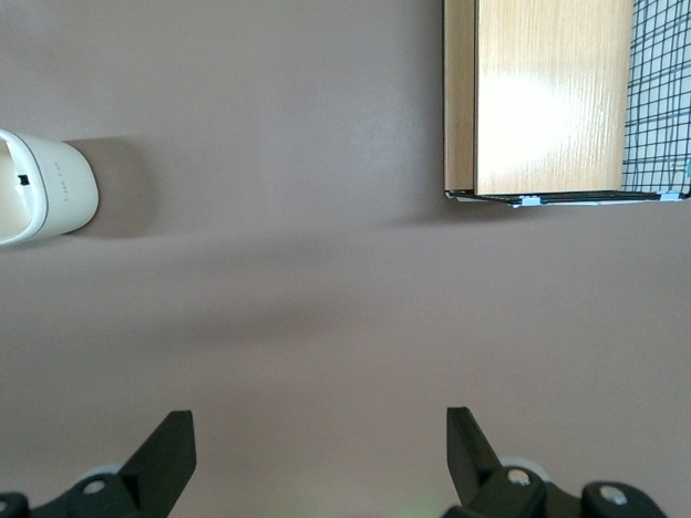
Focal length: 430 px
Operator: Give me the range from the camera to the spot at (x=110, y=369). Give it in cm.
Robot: The camera is 65.3 cm from the spot at (x=110, y=369).
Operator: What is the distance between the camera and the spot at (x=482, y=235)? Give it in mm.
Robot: Roughly 619 mm from the viewpoint.
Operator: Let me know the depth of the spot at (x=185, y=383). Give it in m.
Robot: Approximately 0.657 m.
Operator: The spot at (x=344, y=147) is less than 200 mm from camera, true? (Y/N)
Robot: N
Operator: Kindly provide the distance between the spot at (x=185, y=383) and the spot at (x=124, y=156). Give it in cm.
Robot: Somewhere around 34.7 cm.
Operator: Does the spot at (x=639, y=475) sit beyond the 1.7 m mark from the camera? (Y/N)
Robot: N
